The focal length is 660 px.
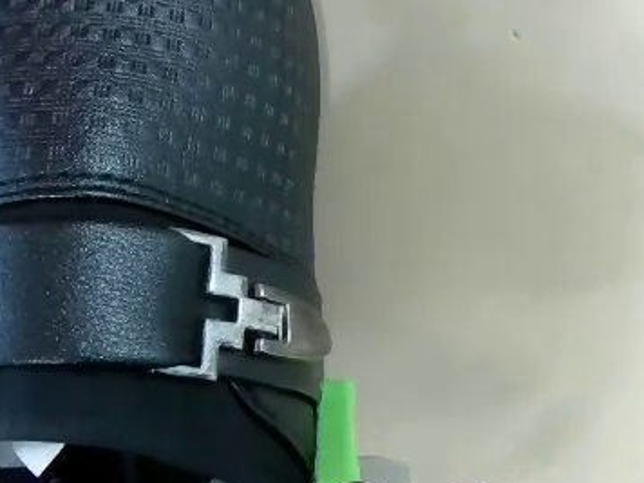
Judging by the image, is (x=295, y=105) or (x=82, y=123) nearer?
(x=82, y=123)

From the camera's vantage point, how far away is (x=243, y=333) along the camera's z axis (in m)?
0.108

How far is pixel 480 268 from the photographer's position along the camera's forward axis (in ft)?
0.643

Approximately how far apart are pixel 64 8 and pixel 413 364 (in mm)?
151

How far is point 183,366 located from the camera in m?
0.102

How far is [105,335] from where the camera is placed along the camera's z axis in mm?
97

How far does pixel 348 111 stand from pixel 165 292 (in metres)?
0.092

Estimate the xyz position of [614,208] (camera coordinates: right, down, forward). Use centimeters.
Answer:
(9.0, -1.0, 18.9)

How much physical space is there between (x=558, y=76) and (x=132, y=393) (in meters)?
0.141

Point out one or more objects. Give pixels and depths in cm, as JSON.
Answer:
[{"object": "black shoe", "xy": [123, 105], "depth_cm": 10.7}]

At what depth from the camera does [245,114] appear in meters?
0.117

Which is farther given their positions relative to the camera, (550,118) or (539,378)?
(539,378)

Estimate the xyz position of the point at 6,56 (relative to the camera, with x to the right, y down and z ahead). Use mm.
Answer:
(-56, -33, 105)

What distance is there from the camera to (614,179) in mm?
186

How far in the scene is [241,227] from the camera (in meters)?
0.113

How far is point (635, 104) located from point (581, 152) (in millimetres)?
23

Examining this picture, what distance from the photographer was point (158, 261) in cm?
10.3

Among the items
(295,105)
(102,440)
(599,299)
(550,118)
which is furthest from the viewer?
(599,299)
